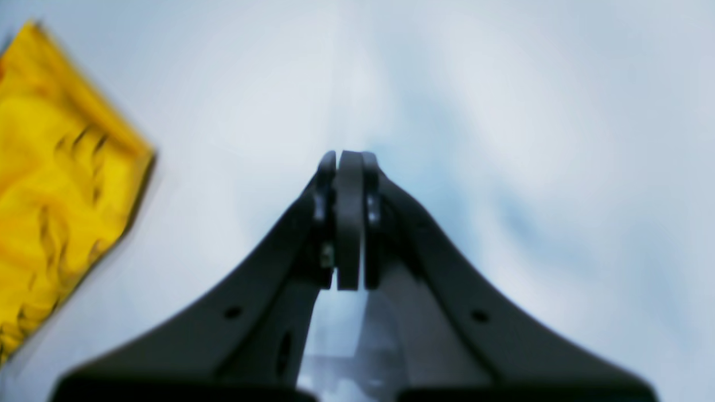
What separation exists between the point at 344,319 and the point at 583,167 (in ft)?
0.537

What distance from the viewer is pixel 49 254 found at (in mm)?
229

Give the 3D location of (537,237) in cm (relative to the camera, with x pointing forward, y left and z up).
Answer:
(17.8, -10.2, -2.0)

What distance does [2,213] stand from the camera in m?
0.232

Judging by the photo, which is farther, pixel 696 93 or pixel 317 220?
pixel 696 93

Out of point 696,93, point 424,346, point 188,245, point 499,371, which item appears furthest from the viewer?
point 188,245

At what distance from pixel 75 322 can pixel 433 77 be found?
33.0 cm

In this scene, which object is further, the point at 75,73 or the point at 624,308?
the point at 75,73

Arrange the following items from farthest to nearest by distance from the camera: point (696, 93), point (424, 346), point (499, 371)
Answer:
point (696, 93), point (424, 346), point (499, 371)

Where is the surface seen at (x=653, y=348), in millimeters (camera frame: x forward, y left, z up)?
(165, -157, -78)

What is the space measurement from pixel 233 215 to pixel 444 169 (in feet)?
0.479

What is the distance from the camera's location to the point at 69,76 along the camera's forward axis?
0.252 m

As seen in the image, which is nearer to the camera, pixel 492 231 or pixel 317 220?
pixel 317 220

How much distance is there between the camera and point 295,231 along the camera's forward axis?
8.2cm

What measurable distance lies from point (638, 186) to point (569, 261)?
5.3cm

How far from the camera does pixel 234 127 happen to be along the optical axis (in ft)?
0.734

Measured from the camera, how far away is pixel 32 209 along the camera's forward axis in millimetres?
231

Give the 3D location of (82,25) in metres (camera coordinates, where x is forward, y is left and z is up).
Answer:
(0.260, 0.233, 0.148)

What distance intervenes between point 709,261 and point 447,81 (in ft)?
0.548

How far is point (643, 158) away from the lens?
168 millimetres

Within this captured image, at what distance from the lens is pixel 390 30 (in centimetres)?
20.1

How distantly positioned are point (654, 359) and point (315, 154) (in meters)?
0.223

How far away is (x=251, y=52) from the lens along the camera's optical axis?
22.3cm
